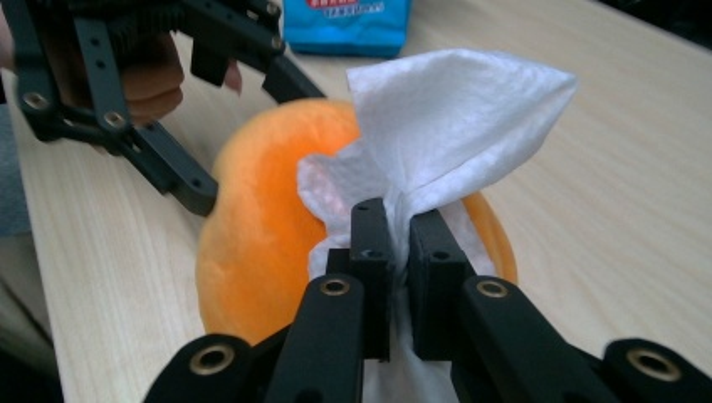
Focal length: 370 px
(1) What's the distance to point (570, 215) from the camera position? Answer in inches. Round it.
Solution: around 10 inches
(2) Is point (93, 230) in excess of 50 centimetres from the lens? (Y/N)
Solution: N
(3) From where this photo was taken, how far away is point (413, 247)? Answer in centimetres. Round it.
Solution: around 8 centimetres
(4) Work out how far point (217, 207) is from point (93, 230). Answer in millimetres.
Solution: around 150 millimetres
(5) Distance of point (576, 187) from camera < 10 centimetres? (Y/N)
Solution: N
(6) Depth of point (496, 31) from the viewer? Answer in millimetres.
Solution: around 391 millimetres
